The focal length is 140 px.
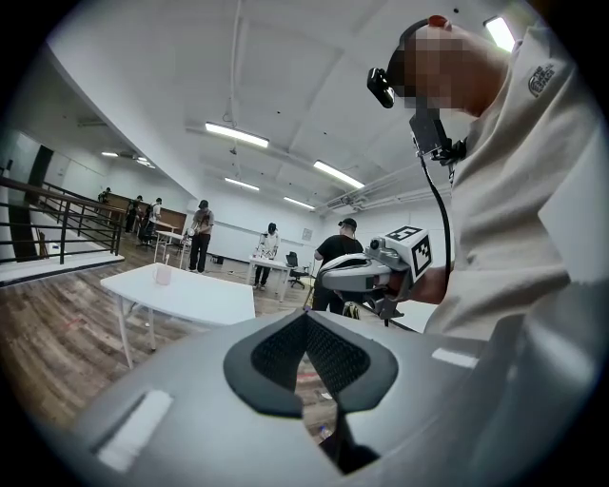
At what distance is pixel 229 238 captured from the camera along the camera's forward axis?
5408mm

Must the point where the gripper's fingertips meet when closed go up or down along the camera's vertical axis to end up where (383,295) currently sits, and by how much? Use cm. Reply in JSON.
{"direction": "down", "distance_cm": 3.9}

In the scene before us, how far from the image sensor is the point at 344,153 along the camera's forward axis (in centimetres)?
310.3

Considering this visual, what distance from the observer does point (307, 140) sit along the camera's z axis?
294.8cm

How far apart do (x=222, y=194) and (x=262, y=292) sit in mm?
4410

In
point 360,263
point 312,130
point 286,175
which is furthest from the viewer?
point 286,175

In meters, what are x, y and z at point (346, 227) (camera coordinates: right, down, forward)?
(0.538, -0.156, 1.751)

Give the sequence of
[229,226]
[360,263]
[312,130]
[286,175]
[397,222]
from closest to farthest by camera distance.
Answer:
1. [360,263]
2. [312,130]
3. [397,222]
4. [286,175]
5. [229,226]

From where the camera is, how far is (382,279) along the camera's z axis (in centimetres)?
19.8

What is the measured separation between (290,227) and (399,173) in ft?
14.68

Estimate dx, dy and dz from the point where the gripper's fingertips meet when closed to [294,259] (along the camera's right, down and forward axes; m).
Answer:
(-0.325, 0.591, 4.705)

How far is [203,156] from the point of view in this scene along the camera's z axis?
389.2cm

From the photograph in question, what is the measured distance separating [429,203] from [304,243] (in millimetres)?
4841

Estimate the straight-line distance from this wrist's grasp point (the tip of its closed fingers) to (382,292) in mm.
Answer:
167

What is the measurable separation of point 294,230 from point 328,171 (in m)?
3.72

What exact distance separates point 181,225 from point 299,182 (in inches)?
198.85

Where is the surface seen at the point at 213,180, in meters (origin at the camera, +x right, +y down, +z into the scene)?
(-3.711, -2.474, 5.100)

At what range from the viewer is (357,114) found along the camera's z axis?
2.02 metres

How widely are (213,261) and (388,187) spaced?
604.7 centimetres

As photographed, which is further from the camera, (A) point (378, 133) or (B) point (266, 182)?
(B) point (266, 182)

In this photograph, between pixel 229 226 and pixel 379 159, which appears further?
pixel 229 226

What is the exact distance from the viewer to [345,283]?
0.20m

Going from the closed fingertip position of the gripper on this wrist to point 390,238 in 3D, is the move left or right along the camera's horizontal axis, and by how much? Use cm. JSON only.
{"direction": "right", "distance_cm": 14.5}

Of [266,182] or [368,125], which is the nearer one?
[368,125]

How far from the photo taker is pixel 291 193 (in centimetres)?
542.6

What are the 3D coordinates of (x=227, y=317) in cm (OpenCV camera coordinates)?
(-36.5, 37.1, 59.6)

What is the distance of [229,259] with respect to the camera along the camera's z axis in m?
5.41
